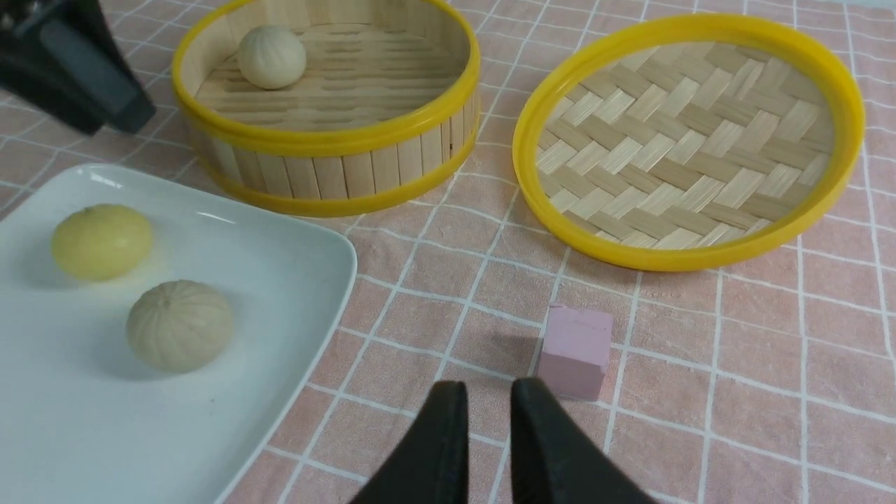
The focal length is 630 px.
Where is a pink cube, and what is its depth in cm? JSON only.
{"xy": [574, 361], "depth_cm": 32.3}
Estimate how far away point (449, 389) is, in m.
0.11
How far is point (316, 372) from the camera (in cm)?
35.8
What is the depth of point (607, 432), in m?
0.33
